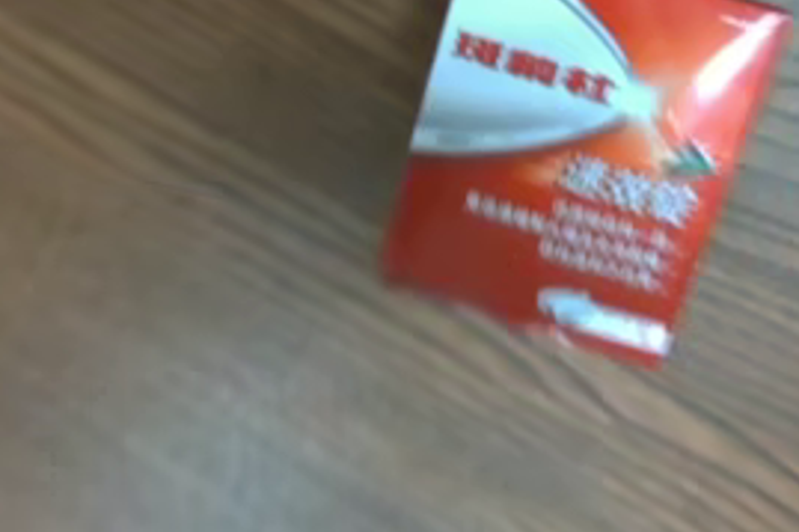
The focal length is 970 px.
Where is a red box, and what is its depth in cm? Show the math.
Pixel: (601, 60)
Edge pixels: (425, 97), (725, 193)
Size in pixels = sqrt((725 - 425)**2 + (193 - 97)**2) = 315 px
Actual size ~ 7.0 cm
Depth = focal length * actual size / size in pixels = 970 * 7.0 / 315 = 21.6 cm
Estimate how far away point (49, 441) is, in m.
0.286
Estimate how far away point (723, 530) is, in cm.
26.4
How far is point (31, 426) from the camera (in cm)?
28.6
